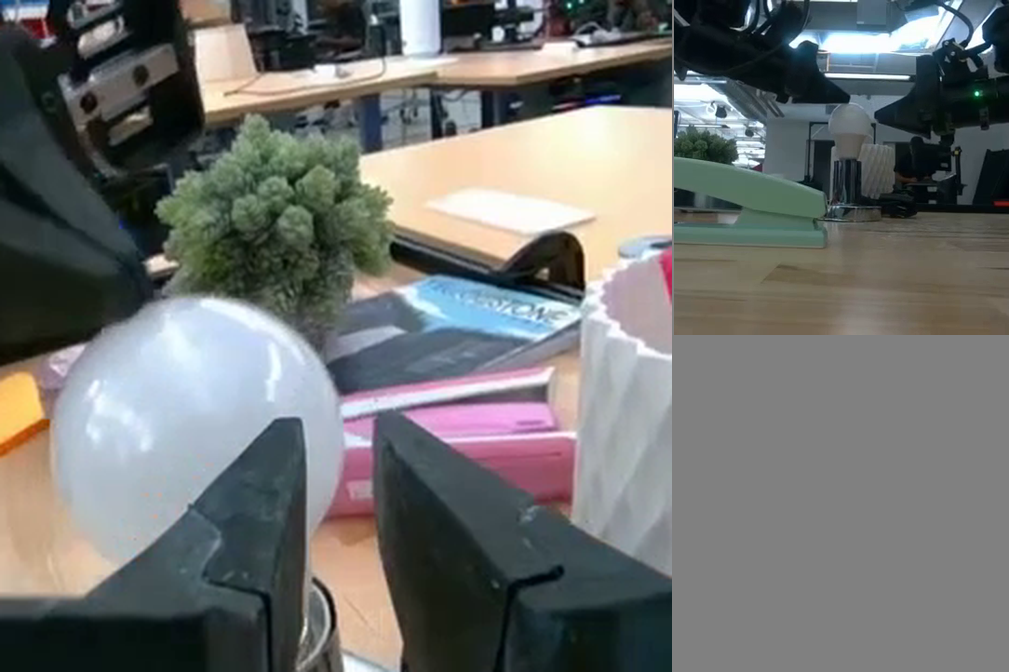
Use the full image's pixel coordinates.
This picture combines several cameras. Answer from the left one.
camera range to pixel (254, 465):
8.6 centimeters.
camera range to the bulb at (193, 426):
12.2 centimeters.
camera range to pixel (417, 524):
8.7 centimeters.
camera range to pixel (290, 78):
243.9 centimeters.
